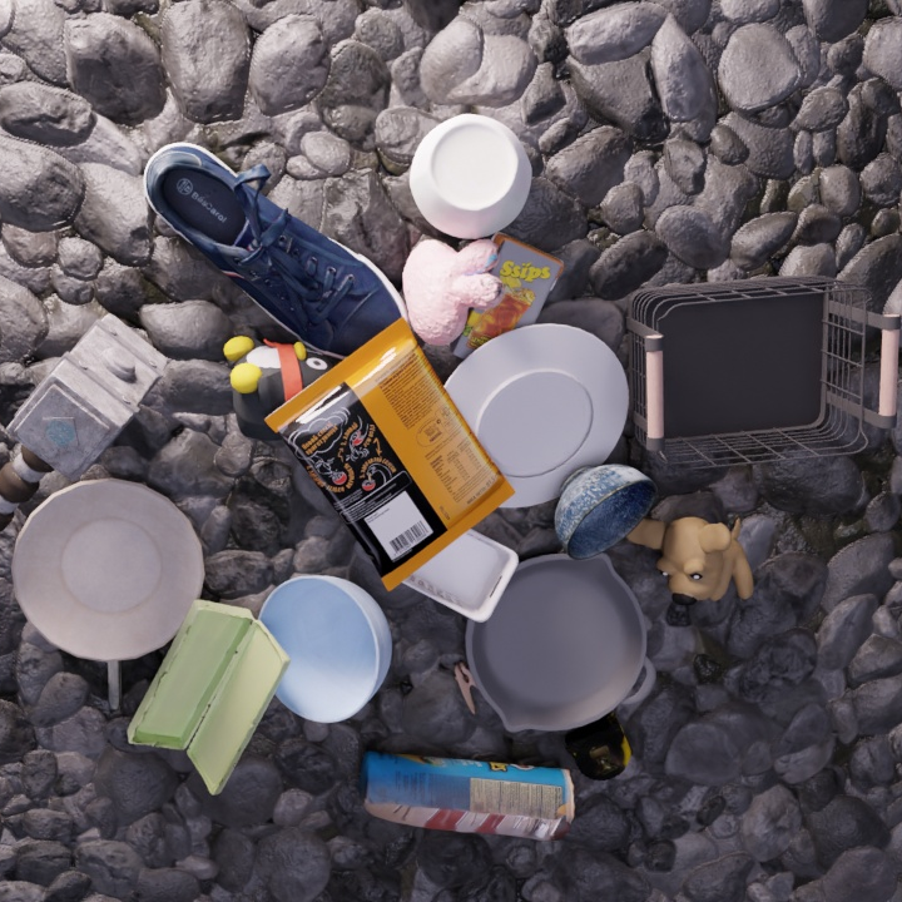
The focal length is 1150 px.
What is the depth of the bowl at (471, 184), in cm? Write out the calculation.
Edges: (470, 113), (470, 239)
True size ≈ 11.7 cm
Size in the image = 239 − 113 = 126 px
Distance from the camera = focal length × true size ÷ size in the image = 1150 × 11.7 ÷ 126 = 106.8 cm
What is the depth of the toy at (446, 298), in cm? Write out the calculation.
Edges: (436, 239), (436, 346)
True size ≈ 10.2 cm
Size in the image = 346 − 239 = 107 px
Distance from the camera = focal length × true size ÷ size in the image = 1150 × 10.2 ÷ 107 = 109.6 cm
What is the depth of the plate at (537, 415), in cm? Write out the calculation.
Edges: (484, 343), (557, 495)
True size ≈ 16.8 cm
Size in the image = √((557 − 484)² + (495 − 343)²) = 169 px
Distance from the camera = focal length × true size ÷ size in the image = 1150 × 16.8 ÷ 169 = 114.3 cm
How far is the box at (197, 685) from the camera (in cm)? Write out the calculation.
Edges: (250, 610), (174, 751)
True size ≈ 16.6 cm
Size in the image = √((250 − 174)² + (751 − 610)²) = 160 px
Distance from the camera = focal length × true size ÷ size in the image = 1150 × 16.6 ÷ 160 = 119.3 cm
